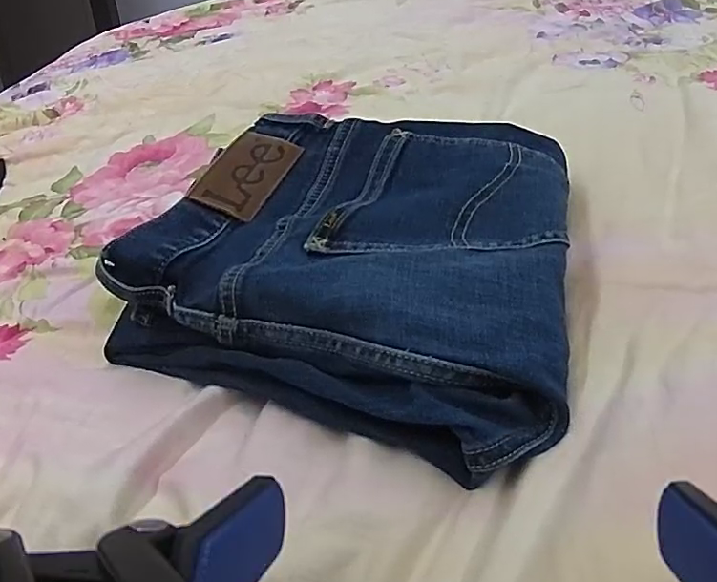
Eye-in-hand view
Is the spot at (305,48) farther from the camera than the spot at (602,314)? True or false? true
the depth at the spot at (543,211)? ~15.7 inches
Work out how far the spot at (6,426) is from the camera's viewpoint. ~14.4 inches
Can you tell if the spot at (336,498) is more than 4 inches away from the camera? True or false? true
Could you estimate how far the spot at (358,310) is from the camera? ~13.4 inches
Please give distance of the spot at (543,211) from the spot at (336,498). ~8.3 inches
